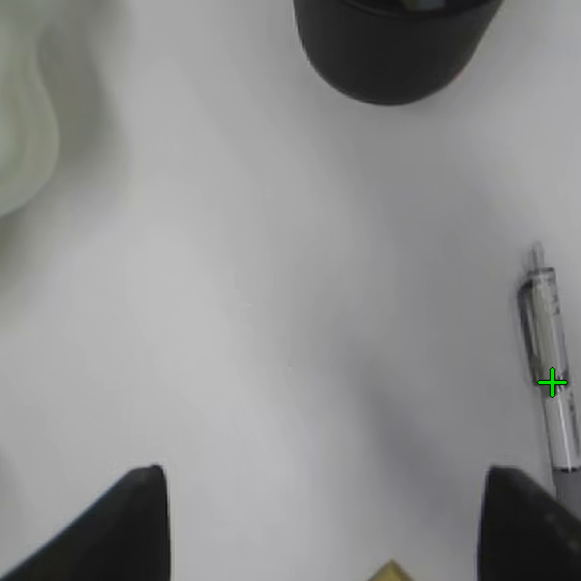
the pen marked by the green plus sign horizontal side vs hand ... Right
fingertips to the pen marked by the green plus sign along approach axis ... 16.7 centimetres
